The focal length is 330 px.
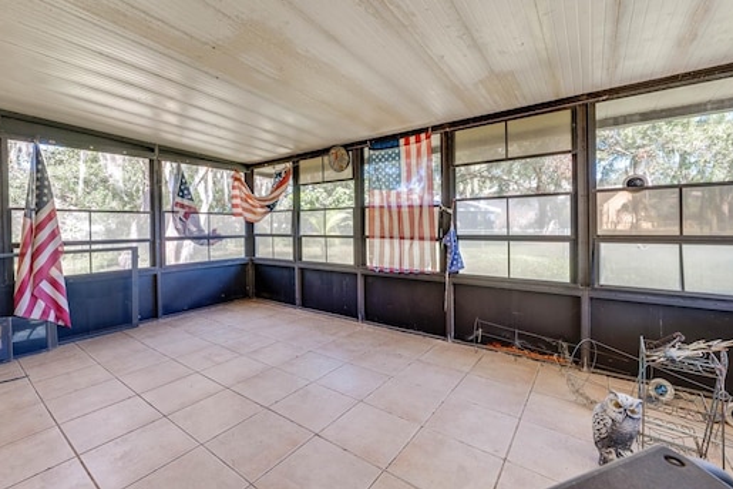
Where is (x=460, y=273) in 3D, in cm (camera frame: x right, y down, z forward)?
(114, 33, 426)

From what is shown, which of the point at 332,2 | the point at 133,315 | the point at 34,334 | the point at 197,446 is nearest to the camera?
the point at 332,2

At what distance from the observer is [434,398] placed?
2899mm

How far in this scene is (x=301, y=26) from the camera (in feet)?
6.63

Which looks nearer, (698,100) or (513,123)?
(698,100)

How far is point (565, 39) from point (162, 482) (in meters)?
3.85

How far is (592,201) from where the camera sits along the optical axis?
3440mm

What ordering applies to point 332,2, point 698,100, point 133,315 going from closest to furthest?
point 332,2
point 698,100
point 133,315

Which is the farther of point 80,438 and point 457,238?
point 457,238

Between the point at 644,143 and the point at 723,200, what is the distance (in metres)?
0.74

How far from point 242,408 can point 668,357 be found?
3012mm

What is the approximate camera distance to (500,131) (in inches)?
153

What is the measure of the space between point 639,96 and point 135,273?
247 inches

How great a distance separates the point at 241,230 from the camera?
6.29 m

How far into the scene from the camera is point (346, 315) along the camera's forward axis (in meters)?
5.25

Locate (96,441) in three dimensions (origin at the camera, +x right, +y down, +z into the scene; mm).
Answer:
(-1861, 1330, 2188)

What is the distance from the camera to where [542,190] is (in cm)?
370

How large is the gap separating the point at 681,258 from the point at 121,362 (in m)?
5.50

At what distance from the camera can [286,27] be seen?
203cm

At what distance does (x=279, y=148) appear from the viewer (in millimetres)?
5183

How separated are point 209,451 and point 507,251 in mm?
3440

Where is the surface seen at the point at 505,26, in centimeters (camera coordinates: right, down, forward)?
(91, -146, 217)

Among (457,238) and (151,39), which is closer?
(151,39)
